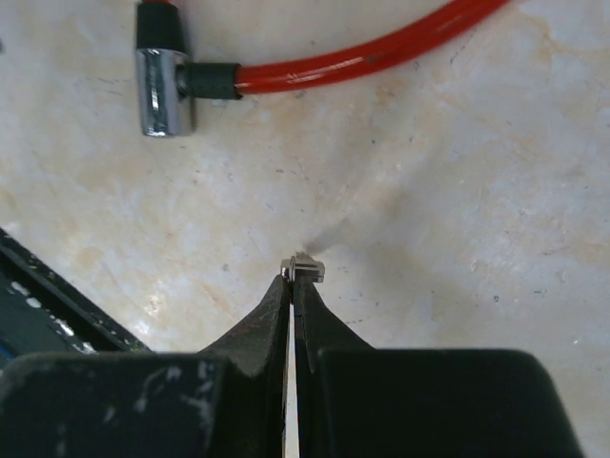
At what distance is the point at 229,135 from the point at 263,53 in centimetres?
4.3

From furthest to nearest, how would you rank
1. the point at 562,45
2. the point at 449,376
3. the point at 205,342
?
the point at 205,342, the point at 562,45, the point at 449,376

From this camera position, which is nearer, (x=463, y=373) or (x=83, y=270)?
(x=463, y=373)

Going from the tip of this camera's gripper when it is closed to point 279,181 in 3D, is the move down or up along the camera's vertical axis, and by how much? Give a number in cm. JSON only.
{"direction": "up", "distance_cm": 4.6}

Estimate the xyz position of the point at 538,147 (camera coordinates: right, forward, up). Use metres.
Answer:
(0.095, 0.150, 0.034)

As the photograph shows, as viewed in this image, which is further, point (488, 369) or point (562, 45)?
point (562, 45)

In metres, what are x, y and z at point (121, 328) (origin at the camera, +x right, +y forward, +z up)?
(-0.125, 0.253, -0.066)

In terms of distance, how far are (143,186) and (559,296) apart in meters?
0.22

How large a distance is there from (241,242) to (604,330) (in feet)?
0.57

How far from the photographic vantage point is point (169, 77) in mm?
175

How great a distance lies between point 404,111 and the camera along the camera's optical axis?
0.16 meters

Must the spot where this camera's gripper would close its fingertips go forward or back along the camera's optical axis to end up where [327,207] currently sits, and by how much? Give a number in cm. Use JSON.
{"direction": "forward", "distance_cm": 3.6}

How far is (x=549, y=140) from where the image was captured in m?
0.15

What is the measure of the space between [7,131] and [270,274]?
0.20 metres

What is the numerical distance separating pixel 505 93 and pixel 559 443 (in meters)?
0.15

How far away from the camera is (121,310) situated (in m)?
0.25

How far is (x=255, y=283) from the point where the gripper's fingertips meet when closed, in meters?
0.06

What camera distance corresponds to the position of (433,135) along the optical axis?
162 mm

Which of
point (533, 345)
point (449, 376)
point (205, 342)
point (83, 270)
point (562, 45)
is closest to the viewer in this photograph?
point (449, 376)

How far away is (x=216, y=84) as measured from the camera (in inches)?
6.80

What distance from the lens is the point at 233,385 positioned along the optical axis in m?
0.04

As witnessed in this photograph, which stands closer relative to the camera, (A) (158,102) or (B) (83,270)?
(A) (158,102)

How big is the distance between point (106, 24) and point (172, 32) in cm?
6.0

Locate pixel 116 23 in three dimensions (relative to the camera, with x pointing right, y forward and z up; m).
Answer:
(-0.102, 0.201, 0.113)

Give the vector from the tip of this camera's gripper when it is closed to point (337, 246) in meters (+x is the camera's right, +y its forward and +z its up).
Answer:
(0.020, 0.039, 0.013)

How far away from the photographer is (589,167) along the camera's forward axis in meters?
0.15

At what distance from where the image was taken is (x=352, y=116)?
172 millimetres
